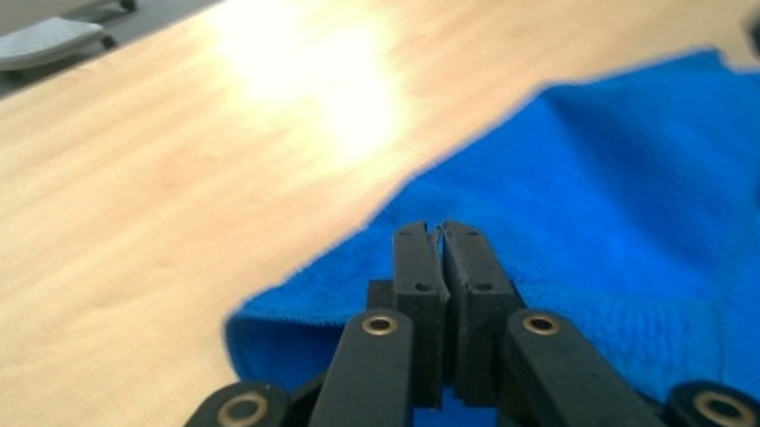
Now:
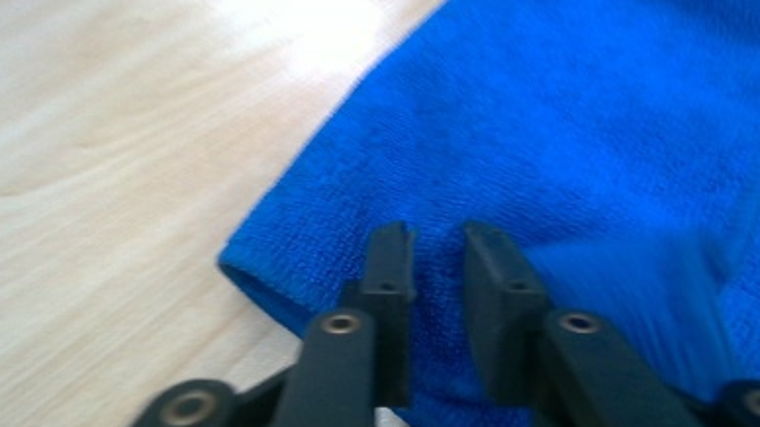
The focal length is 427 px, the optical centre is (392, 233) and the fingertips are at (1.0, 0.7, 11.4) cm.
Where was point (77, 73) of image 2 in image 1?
[157, 201]
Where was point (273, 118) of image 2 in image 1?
[315, 249]
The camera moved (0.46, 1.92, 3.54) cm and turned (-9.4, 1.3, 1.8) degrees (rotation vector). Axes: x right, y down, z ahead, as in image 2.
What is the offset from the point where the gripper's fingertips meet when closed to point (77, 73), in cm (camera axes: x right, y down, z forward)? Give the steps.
Match in image 1: (157, 201)
Lens distortion: small
With the camera's turn undone = (157, 201) rotated by (9.4, -1.3, -1.8) degrees = (136, 136)
Disparity in y = 136 − 73 = 63 px
Pixels from centre = 136 − 233 = -97 px
Depth = (focal length × move down − pixels from centre × move ahead) / disparity = (427 × 1.92 − (-97) × 3.54) / 63 = (819.84 − (-343.38)) / 63 = 1163.22 / 63 = 18.5 cm
Right of the camera ≈ -13.9 cm
Down from the camera ≈ -7.0 cm
From the fingertips = (right, down, depth) − fingertips = (-13.9, -7.0, 18.5) − (1.0, 0.7, 11.4) = (-14.9, -7.7, 7.1) cm
Is that point where the fingertips would close? no
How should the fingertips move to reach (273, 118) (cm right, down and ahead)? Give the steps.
Match in image 1: (315, 249)
Lens distortion: small
With the camera's turn undone = (315, 249) rotated by (9.4, -1.3, -1.8) degrees = (304, 181)
Disparity in y = 181 − 118 = 63 px
Pixels from centre = 181 − 233 = -52 px
Depth = (focal length × move down − pixels from centre × move ahead) / disparity = (427 × 1.92 − (-52) × 3.54) / 63 = (819.84 − (-184.08)) / 63 = 1003.92 / 63 = 15.9 cm
Right of the camera = (x − centre x) × depth / focal length = (273 − 392) × 15.9 / 427 = -4.4 cm
Down from the camera = (y − centre y) × depth / focal length = (118 − 233) × 15.9 / 427 = -4.3 cm
From the fingertips = (right, down, depth) − fingertips = (-4.4, -4.3, 15.9) − (1.0, 0.7, 11.4) = (-5.4, -5.0, 4.5) cm
Is that point where the fingertips would close? no
